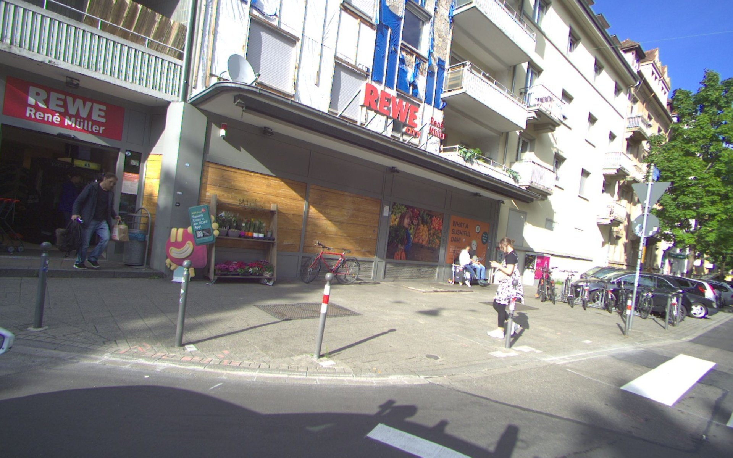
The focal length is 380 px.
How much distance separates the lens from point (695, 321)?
13325 millimetres

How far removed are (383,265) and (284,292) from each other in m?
4.50

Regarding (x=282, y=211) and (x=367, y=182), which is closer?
(x=282, y=211)

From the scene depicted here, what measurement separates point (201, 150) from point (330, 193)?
3488 millimetres

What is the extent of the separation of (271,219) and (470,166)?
24.2ft

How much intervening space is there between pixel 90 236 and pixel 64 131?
2.13 m

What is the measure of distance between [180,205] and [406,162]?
5387mm

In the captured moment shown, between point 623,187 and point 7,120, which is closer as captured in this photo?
point 7,120

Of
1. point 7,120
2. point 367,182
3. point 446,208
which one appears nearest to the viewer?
point 7,120

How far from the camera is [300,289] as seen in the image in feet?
28.0

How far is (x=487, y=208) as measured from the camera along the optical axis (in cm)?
1551

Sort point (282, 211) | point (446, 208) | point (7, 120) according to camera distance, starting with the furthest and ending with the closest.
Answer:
point (446, 208), point (282, 211), point (7, 120)

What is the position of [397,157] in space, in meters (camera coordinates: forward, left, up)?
(9.52, -0.73, 1.99)

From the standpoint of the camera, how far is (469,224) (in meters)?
14.7

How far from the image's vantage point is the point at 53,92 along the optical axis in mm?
7126

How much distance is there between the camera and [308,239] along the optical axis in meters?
9.89

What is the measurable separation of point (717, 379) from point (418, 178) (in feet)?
28.5

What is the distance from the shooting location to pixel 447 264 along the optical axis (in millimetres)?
14016

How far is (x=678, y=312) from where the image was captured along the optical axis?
11338mm

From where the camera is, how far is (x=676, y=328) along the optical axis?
10972 mm

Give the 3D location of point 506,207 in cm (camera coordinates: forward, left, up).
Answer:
(1677, -614, 134)

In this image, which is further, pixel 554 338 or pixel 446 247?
pixel 446 247

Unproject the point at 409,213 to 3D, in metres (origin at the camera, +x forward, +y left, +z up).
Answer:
(12.44, -1.36, 0.83)
